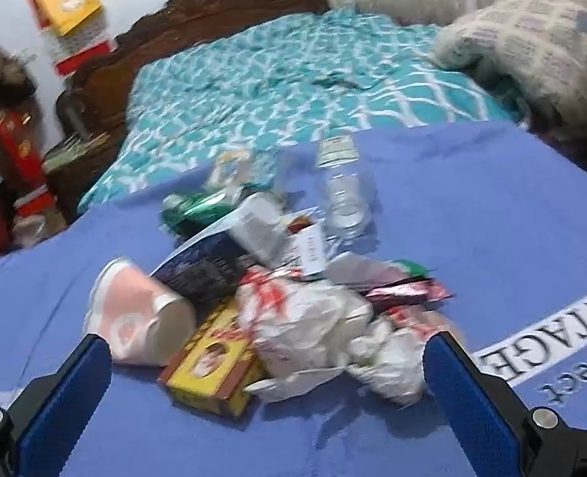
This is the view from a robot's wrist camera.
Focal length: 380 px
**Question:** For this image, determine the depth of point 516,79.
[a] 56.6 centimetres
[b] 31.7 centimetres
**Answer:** a

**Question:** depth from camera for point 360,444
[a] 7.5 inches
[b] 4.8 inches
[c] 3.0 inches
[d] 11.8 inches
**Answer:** a

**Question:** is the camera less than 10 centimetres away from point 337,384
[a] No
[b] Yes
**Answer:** a

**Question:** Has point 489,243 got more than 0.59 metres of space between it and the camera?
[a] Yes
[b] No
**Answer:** b

